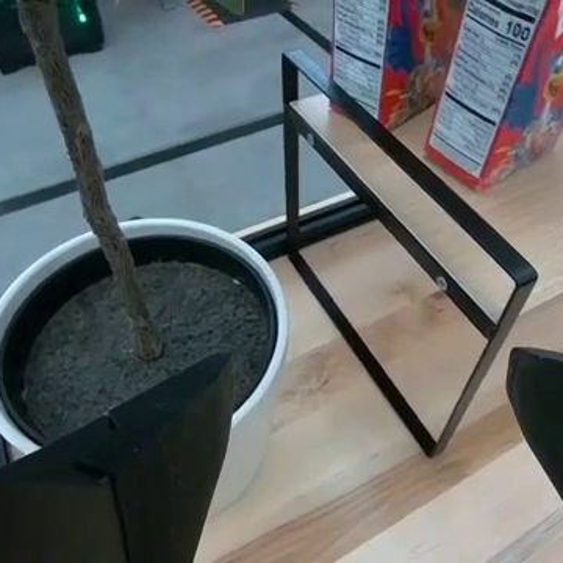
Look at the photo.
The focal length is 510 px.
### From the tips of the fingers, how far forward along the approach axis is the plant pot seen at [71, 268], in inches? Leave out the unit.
5.7

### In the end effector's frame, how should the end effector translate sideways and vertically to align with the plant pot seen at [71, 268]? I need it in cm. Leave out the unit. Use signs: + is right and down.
(-13.7, 2.3)

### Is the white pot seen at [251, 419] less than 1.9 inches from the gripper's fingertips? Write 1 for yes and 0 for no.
0

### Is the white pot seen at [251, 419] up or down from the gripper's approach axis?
down

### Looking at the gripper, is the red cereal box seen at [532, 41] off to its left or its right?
right

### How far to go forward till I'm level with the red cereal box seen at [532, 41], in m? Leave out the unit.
0.134

